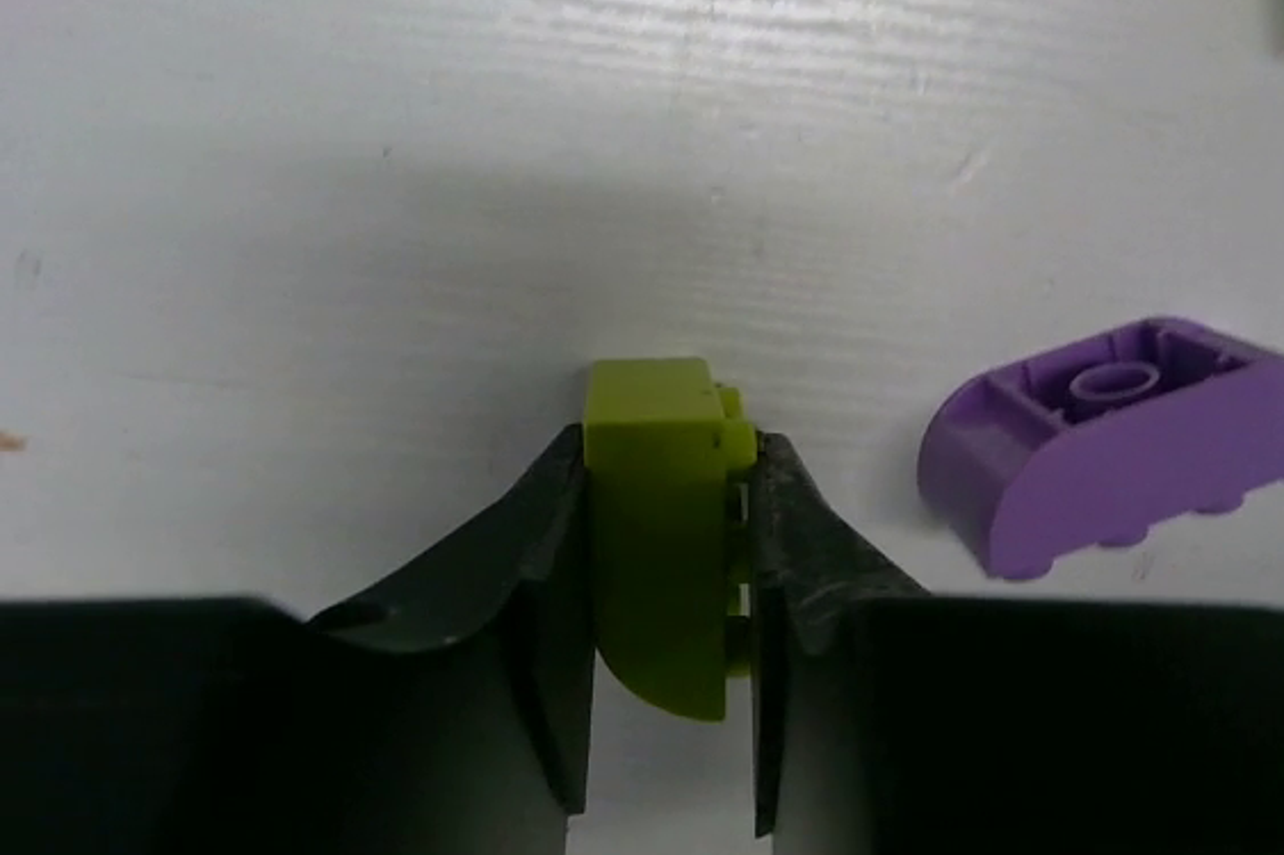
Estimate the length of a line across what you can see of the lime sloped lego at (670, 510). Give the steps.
True size ≈ 5.2 cm
Endpoints: (670, 361), (670, 712)
Apparent size = 712 - 361 = 351 px
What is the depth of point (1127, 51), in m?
0.145
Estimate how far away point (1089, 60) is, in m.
0.145
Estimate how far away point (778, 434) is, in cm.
14.5
